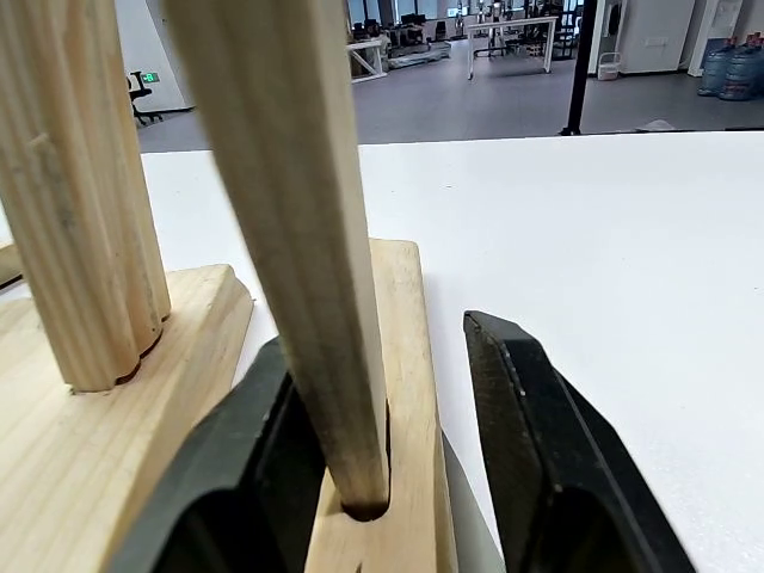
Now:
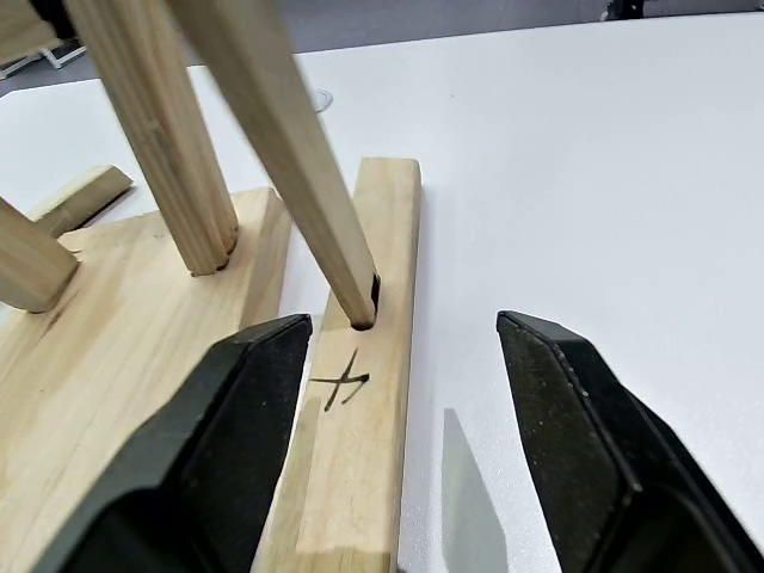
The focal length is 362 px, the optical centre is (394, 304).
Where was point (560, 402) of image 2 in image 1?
on the gripper
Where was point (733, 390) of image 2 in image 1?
out of view
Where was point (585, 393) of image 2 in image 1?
on the gripper
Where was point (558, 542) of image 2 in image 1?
on the gripper
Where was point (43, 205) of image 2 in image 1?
out of view
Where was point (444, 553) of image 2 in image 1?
out of view
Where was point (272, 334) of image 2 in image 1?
on the gripper
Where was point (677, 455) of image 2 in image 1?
on the gripper
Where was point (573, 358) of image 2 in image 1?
on the gripper
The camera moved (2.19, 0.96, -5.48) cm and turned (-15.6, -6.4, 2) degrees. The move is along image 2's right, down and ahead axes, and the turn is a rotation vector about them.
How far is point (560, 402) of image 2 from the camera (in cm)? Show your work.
In image 1: it moves with the camera, so can't triangulate
Depth ~ 6.7 cm
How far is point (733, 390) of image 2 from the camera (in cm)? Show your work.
In image 1: out of view, so can't triangulate
Depth ~ 12.1 cm
